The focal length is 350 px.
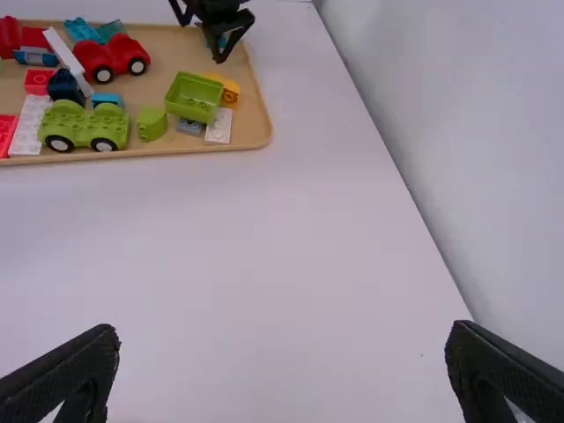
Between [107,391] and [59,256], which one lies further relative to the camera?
[59,256]

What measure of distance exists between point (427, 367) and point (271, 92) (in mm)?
437

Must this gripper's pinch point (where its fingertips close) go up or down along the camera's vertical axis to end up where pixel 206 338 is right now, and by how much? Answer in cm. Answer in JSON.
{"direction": "down", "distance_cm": 8.7}

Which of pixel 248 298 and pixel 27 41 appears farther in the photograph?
pixel 27 41

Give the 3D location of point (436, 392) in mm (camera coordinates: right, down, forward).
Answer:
(161, 185, 358)

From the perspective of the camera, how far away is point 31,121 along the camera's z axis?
1.346ft

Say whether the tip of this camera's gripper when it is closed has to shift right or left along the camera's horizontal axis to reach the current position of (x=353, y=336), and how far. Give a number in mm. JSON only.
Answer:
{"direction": "right", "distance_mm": 75}

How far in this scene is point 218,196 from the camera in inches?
16.88

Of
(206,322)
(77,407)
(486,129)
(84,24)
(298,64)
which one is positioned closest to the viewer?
(77,407)

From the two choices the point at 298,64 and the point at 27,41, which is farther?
the point at 298,64

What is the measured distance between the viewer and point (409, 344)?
14.96 inches

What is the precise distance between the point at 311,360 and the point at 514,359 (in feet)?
0.998

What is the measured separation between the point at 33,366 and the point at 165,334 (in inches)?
11.26

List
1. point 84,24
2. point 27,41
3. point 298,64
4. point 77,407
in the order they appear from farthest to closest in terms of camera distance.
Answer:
point 298,64
point 84,24
point 27,41
point 77,407

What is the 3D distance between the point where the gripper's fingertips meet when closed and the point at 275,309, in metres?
0.282

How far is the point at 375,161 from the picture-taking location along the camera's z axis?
517mm

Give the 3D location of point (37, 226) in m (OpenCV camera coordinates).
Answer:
(-0.260, 0.011, 0.362)

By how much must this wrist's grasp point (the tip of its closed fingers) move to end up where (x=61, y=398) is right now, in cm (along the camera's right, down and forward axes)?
(-4.7, 0.4, -2.3)

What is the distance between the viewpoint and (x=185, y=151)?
0.444 meters

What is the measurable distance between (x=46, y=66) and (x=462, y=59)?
551mm

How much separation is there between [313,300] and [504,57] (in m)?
0.335

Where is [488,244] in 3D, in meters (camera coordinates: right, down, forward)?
(0.247, 0.035, 0.412)

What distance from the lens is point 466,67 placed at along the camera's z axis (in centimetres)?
41.5

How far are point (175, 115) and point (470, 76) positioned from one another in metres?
0.379

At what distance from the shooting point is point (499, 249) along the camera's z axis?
39.9cm

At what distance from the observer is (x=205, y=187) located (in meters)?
0.431

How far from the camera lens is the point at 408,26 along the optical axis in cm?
50.0
